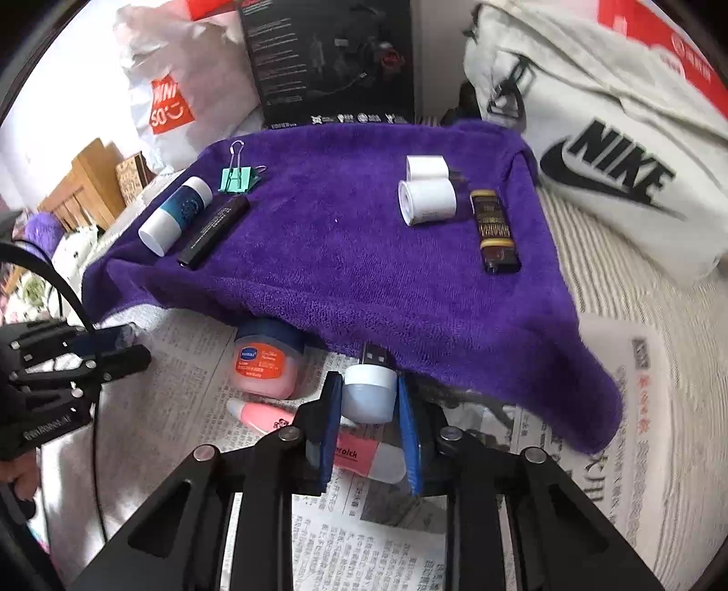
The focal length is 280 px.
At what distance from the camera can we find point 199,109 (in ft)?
0.776

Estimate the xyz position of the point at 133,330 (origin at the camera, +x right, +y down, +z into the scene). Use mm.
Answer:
(-170, 15, 147)

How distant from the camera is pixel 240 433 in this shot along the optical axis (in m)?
0.119

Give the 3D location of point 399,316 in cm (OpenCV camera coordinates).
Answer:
(1.1, 0.3, 10.4)

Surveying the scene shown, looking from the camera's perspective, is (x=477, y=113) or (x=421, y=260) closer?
(x=421, y=260)

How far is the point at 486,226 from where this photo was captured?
6.44 inches

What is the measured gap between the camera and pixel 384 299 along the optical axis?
151mm

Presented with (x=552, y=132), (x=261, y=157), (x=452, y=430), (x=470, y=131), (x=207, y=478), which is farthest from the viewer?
(x=261, y=157)

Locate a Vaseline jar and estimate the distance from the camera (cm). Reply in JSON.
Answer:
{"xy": [266, 364], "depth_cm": 11.8}

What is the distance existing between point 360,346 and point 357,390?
2.0 cm

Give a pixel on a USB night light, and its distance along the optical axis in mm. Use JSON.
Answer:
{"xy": [367, 393], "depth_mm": 107}

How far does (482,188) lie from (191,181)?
258mm

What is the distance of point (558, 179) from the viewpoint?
18.4 centimetres

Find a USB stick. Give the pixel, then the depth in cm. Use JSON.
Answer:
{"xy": [376, 353], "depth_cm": 11.5}

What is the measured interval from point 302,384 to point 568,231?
8.85 inches

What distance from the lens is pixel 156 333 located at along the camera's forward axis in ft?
0.518

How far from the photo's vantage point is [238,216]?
0.671 ft

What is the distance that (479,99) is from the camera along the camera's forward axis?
0.660ft

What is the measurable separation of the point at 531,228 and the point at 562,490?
0.454ft

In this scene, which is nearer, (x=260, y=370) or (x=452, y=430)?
(x=452, y=430)

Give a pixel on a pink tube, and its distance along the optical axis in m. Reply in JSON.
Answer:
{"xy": [356, 453], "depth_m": 0.102}
